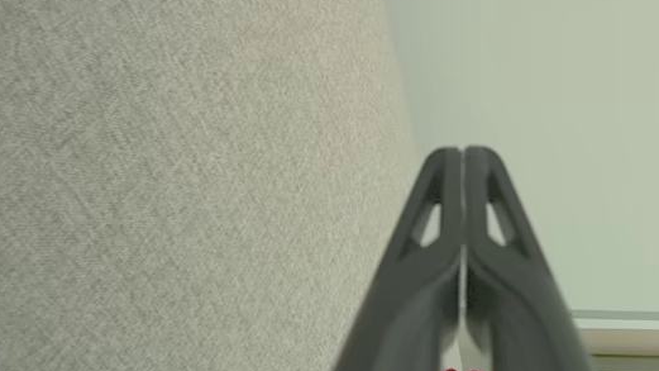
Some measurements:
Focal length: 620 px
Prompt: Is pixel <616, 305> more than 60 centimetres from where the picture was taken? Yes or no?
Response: yes

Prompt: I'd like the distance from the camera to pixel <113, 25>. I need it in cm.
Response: 18.4 centimetres

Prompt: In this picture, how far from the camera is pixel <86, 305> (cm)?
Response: 18.5 centimetres

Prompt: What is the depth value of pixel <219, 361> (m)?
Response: 0.236 metres

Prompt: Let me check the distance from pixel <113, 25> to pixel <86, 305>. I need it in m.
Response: 0.078 metres

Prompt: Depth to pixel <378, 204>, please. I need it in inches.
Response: 15.2 inches

